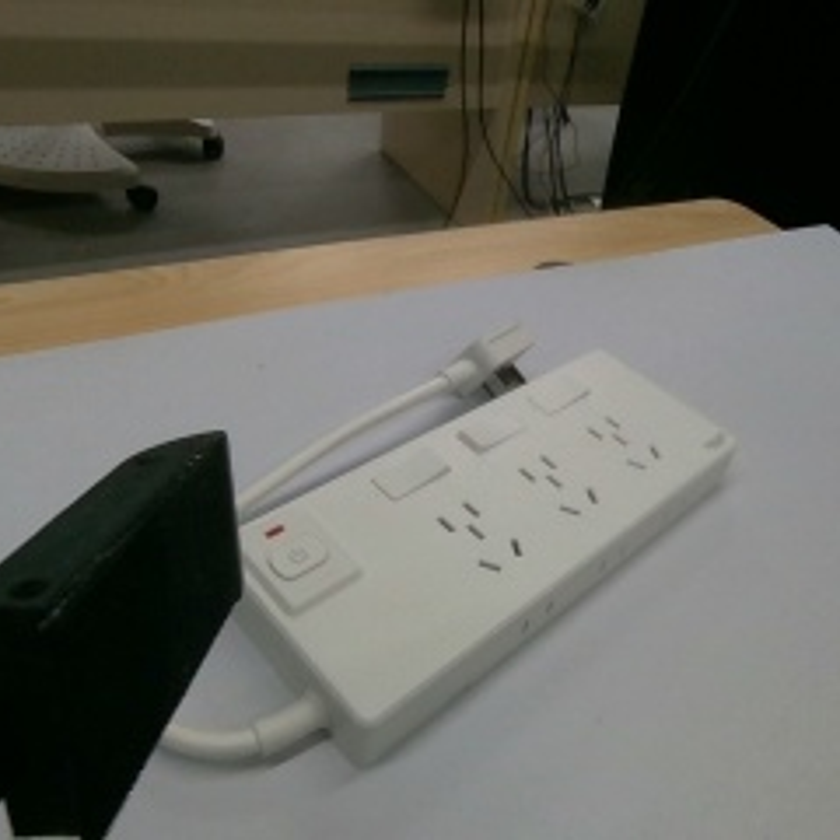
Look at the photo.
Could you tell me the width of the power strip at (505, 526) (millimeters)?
~86 mm.
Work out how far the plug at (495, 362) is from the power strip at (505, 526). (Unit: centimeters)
~9.5 cm.
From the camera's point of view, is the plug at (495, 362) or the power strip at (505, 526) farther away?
The plug.
